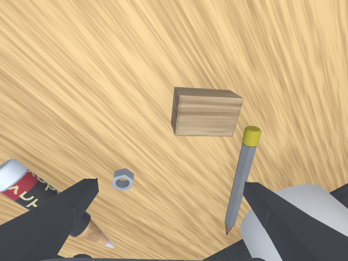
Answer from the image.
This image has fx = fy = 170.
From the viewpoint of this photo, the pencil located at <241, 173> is 0.124m away.
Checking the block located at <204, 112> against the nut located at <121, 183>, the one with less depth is the block.
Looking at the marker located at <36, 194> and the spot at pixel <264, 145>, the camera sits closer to the marker located at <36, 194>.
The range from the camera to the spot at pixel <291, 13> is 0.088m.
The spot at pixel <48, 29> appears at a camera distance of 0.076m.
